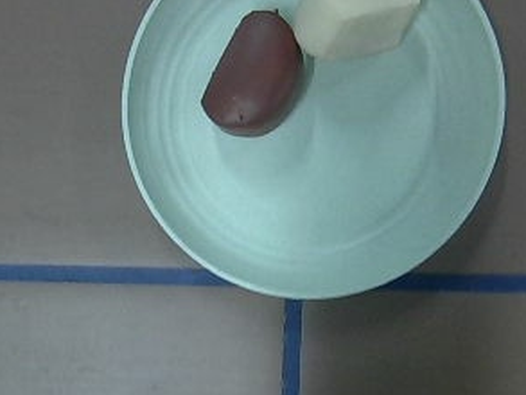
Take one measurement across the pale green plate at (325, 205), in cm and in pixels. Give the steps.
Actual size ≈ 19.9 cm
Edges: (122, 104), (503, 104)
Size in the image = 503 - 122 = 381 px
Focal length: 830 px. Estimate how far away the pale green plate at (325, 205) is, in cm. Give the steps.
Depth = focal length × actual size / size in the image = 830 × 19.9 / 381 = 43.4 cm
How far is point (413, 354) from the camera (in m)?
0.47
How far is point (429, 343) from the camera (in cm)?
46.8
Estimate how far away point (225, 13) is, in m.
0.45
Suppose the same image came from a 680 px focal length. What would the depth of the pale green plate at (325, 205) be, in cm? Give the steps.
Depth = focal length × actual size / size in the image = 680 × 19.9 / 381 = 35.5 cm
